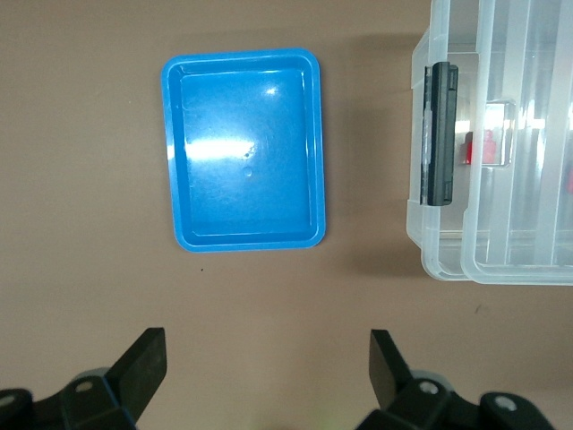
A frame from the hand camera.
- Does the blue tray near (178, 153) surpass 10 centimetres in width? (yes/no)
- Yes
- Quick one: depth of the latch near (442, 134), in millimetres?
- 441 millimetres
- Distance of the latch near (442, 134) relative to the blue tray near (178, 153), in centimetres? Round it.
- 42 centimetres
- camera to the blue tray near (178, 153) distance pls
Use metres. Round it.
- 0.61 metres
